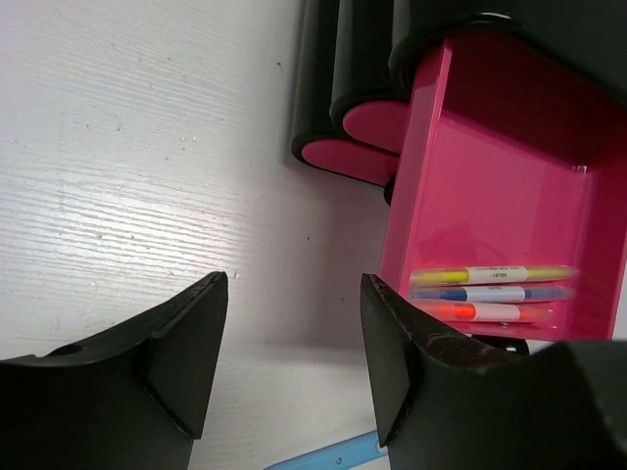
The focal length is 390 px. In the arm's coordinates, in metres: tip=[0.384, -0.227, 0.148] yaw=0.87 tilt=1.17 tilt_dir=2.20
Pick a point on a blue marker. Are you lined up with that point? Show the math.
Blue marker: pixel (500, 294)
Where the gripper would land if it went straight down: (205, 301)
Gap right in the picture ≈ 0.137 m
Gap up in the picture ≈ 0.000 m
Picture right, in the arm's axes = (cos(yaw), sin(yaw)) = (cos(0.87), sin(0.87)) = (0.645, 0.764)
Picture up, in the arm's axes = (-sin(yaw), cos(yaw)) = (-0.764, 0.645)
Move = gap right × picture right + gap up × picture up = 0.137 × (0.645, 0.764) + 0.000 × (-0.764, 0.645) = (0.088, 0.105) m
Goal = tip + move = (0.384, -0.227) + (0.088, 0.105) = (0.472, -0.122) m
Length of the move = √(0.088² + 0.105²) = 0.137 m
Lined up (within 0.02 m)? 0.137 ≥ 0.02, so no
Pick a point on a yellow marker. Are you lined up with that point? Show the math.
Yellow marker: pixel (477, 274)
Where the gripper would land if it went straight down: (205, 301)
Gap right in the picture ≈ 0.120 m
Gap up in the picture ≈ 0.011 m
Picture right, in the arm's axes = (cos(yaw), sin(yaw)) = (cos(0.87), sin(0.87)) = (0.645, 0.764)
Picture up, in the arm's axes = (-sin(yaw), cos(yaw)) = (-0.764, 0.645)
Move = gap right × picture right + gap up × picture up = 0.120 × (0.645, 0.764) + 0.011 × (-0.764, 0.645) = (0.069, 0.099) m
Goal = tip + move = (0.384, -0.227) + (0.069, 0.099) = (0.453, -0.128) m
Length of the move = √(0.069² + 0.099²) = 0.121 m
Lined up (within 0.02 m)? 0.121 ≥ 0.02, so no
